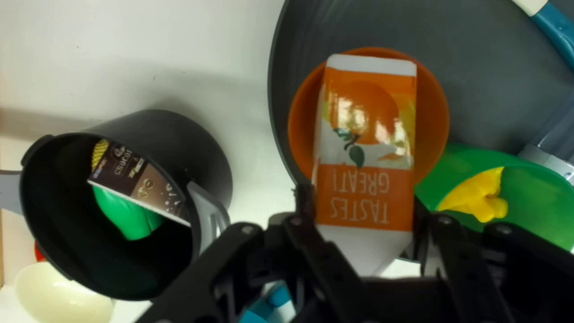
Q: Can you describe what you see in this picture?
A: Black gripper fingers hold an orange and white carton over an orange bowl in a dark round pan, with a black pot holding a green item and a brown packet on the left and a green bowl with a yellow object on the right.
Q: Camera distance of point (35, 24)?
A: Approx. 0.24 metres
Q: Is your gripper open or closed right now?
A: Partly closed, around a carton
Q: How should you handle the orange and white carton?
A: Hold it gently but firmly around its sides so it doesn't get crushed or slip.
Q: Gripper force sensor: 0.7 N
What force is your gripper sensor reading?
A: 0.7 N
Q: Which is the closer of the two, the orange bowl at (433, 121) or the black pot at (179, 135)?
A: The orange bowl
